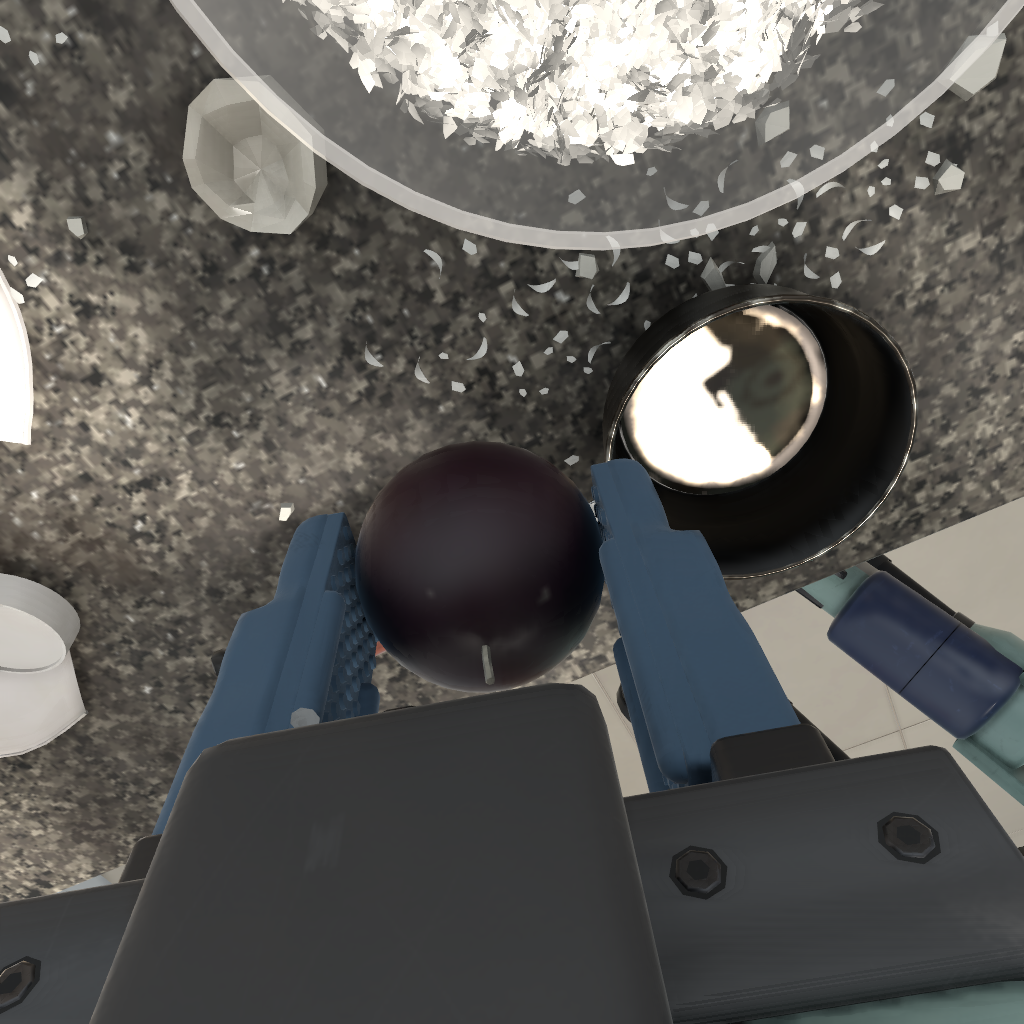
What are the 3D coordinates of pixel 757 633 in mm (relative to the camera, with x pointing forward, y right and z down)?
(1276, 418, 207)

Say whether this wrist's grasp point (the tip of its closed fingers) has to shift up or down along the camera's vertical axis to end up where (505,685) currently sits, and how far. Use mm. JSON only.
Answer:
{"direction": "down", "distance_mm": 26}

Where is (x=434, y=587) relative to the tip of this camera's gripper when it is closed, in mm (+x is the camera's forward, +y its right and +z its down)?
(-31, -6, 6)

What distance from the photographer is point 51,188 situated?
0.622ft

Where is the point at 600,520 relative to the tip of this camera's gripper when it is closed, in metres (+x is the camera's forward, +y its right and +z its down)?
(-0.018, 0.023, -0.005)

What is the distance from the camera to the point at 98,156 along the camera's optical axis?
18.7cm

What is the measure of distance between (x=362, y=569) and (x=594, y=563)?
0.141 ft

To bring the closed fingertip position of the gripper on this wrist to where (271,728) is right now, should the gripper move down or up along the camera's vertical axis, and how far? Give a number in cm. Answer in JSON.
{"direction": "down", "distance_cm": 2.3}

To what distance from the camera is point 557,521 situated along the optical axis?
5.23 inches

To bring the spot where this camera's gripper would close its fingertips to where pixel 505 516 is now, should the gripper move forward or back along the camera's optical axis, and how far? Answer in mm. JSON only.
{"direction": "back", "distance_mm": 29}

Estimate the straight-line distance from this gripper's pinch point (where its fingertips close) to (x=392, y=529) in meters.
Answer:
0.03

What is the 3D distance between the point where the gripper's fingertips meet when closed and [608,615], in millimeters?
125

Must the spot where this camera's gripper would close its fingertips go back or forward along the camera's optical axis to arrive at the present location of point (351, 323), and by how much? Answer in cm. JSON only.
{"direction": "forward", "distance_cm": 5.4}

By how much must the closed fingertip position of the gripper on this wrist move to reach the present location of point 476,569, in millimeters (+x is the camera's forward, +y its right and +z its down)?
(-32, 1, 3)

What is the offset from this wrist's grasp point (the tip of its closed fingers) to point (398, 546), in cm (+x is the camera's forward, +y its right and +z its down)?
(-2.7, -1.3, -0.1)

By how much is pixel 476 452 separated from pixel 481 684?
0.04 m

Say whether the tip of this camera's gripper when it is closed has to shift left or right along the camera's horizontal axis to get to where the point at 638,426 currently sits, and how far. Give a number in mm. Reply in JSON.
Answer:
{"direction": "right", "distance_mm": 46}

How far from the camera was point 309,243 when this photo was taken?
0.657ft

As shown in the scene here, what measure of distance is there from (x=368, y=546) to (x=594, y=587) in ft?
0.14

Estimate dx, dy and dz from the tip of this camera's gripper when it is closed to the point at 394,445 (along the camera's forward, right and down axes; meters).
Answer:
(0.074, -0.030, -0.027)
